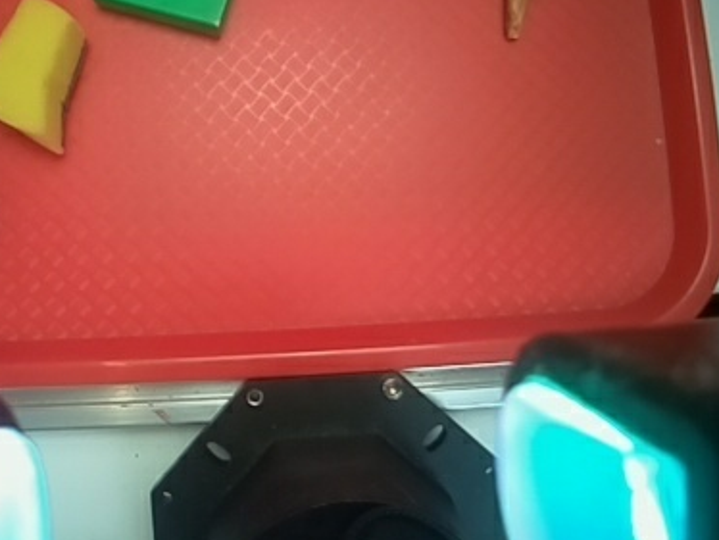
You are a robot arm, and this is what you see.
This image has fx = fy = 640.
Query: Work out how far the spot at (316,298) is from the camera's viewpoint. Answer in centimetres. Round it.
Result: 29 centimetres or so.
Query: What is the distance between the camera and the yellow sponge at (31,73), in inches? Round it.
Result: 10 inches, roughly.
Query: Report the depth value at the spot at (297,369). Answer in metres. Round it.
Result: 0.28 metres or so.
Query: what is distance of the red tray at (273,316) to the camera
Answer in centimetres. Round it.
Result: Estimated at 29 centimetres.
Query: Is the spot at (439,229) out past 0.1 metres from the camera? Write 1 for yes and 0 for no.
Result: 1
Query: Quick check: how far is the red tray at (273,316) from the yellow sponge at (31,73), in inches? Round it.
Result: approx 6 inches
